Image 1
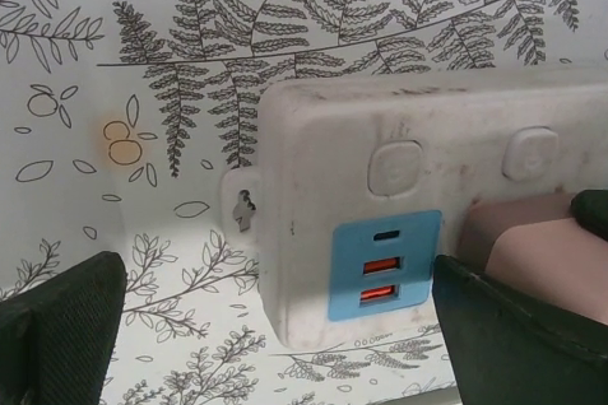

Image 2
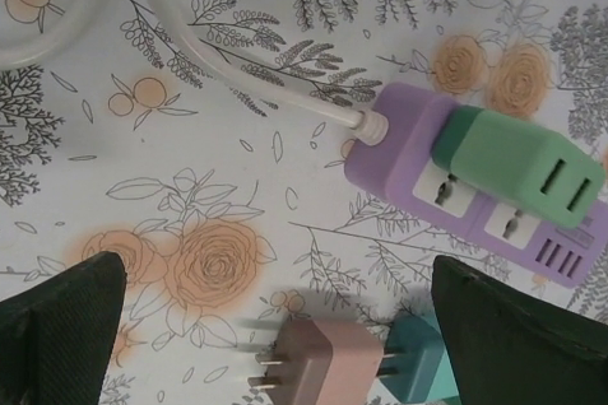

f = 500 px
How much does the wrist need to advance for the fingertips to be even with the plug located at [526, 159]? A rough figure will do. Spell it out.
four centimetres
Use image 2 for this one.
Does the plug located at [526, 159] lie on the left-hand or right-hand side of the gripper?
right
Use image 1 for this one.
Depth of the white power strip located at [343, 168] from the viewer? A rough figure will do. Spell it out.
thirteen centimetres
